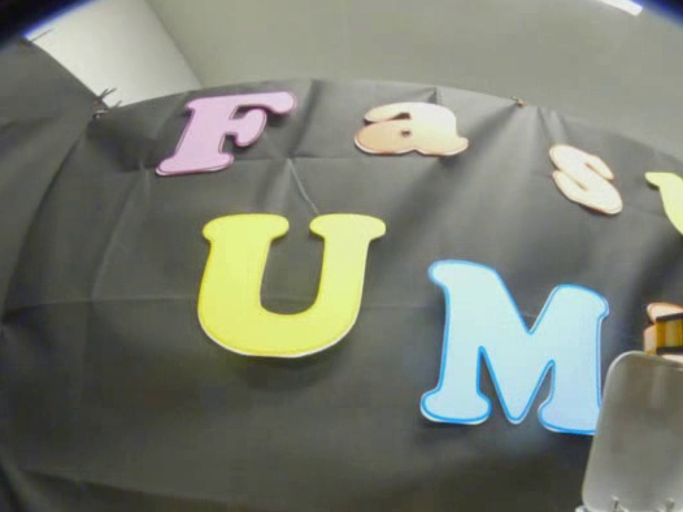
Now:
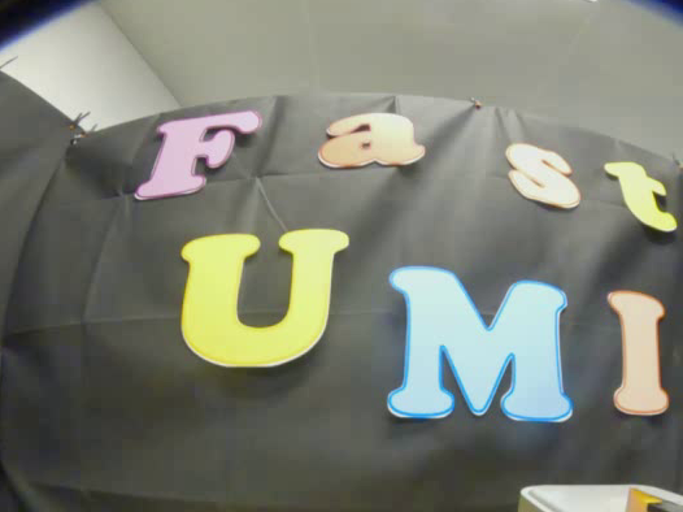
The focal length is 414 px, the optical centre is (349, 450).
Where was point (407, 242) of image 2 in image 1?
[446, 235]
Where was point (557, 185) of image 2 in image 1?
[600, 189]
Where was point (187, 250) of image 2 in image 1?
[209, 228]
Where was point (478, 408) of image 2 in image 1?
[515, 416]
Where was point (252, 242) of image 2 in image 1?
[281, 224]
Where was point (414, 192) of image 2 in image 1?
[455, 185]
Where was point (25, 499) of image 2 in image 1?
[16, 487]
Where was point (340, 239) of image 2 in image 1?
[377, 226]
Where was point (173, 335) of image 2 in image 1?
[188, 319]
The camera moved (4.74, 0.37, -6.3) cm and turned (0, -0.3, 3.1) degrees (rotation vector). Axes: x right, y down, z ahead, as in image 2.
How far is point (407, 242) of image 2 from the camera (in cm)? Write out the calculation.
Same point in image 1: (446, 235)
Lens distortion: too large to triangulate
Depth by eye ~ 72.2 cm
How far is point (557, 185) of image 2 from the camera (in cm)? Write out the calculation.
Same point in image 1: (600, 189)
Lens distortion: too large to triangulate
Depth by eye ~ 70.3 cm
